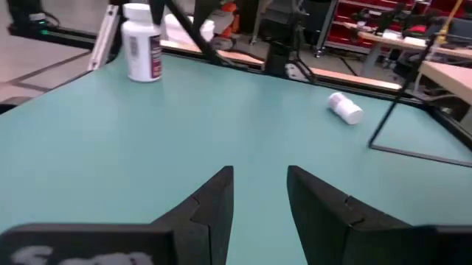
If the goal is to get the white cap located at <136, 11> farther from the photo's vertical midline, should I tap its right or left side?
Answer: Right.
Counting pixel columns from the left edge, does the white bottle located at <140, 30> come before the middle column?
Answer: Yes.
